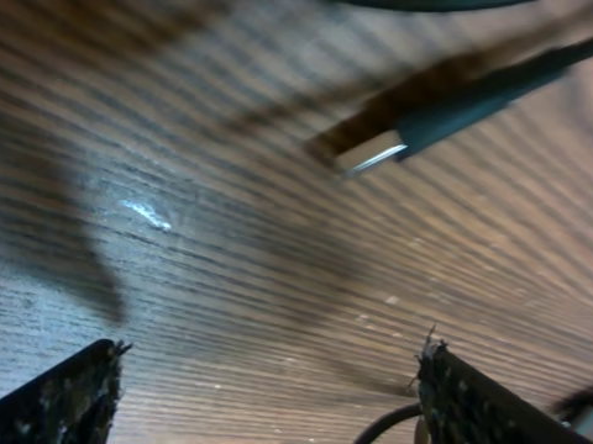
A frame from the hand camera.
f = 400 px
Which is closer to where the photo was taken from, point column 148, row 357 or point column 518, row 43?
point column 518, row 43
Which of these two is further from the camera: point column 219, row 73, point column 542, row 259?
point column 542, row 259
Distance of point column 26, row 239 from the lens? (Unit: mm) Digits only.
81
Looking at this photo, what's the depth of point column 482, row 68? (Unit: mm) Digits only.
91
